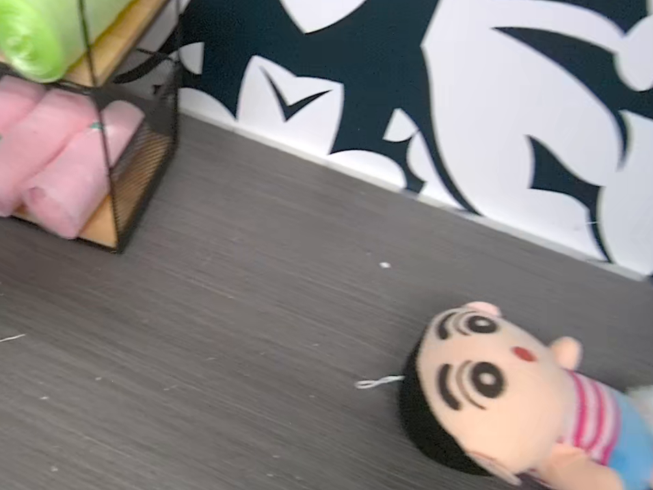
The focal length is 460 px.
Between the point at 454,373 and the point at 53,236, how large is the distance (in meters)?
0.37

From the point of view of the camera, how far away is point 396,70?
0.52 metres

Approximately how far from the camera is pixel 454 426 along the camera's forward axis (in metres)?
0.31

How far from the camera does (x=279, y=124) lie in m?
0.58

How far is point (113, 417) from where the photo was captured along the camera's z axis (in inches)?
12.51

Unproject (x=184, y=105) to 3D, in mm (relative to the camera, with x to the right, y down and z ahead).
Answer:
(-187, -167, 593)

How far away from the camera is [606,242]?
23.33 inches

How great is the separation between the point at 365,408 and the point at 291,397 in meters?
0.06

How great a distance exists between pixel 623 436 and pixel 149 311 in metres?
0.36

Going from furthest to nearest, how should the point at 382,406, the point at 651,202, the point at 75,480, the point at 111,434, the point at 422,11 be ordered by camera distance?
the point at 651,202 → the point at 422,11 → the point at 382,406 → the point at 111,434 → the point at 75,480

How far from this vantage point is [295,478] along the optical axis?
0.33 meters

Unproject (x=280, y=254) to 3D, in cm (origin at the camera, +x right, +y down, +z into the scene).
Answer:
(-4.9, 1.0, 46.2)

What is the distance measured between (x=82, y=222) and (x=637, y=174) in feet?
1.78

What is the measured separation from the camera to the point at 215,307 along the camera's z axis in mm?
404

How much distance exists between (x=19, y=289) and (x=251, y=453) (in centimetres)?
24.4

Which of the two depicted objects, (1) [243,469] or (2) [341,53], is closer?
(1) [243,469]

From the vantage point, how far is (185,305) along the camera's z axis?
39.7cm

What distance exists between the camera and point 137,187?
1.464 feet

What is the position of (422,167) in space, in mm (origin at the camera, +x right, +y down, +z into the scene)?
(103, -80, 580)

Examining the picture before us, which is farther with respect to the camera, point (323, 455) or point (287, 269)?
point (287, 269)

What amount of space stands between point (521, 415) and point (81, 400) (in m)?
0.31

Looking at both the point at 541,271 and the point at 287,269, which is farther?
the point at 541,271

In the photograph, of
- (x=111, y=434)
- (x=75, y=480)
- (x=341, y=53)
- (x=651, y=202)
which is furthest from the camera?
(x=651, y=202)
